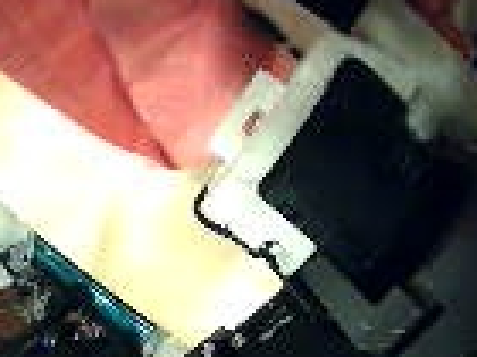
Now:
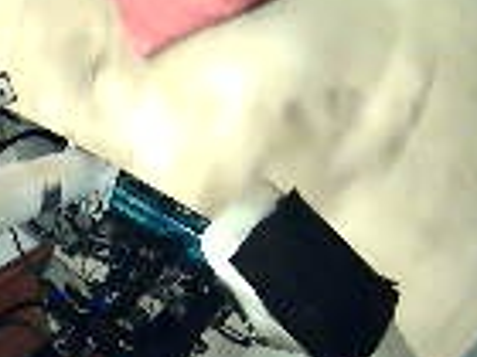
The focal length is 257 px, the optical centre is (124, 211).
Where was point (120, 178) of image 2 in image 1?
[37, 238]
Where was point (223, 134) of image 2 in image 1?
[92, 205]
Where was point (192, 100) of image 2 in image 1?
[69, 174]
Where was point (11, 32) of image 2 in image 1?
out of view
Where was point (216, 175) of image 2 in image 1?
[91, 241]
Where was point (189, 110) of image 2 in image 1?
[68, 183]
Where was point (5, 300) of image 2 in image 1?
out of view
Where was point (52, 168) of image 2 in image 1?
out of view
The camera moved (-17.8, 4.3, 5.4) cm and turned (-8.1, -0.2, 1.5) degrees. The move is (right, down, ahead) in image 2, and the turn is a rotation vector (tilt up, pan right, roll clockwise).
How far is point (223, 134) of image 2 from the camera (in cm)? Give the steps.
Same point in image 1: (92, 205)
Lens distortion: too large to triangulate
Depth ≈ 32.2 cm
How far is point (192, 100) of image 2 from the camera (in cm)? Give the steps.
Same point in image 1: (69, 174)
Lens distortion: too large to triangulate
Depth ≈ 32.7 cm
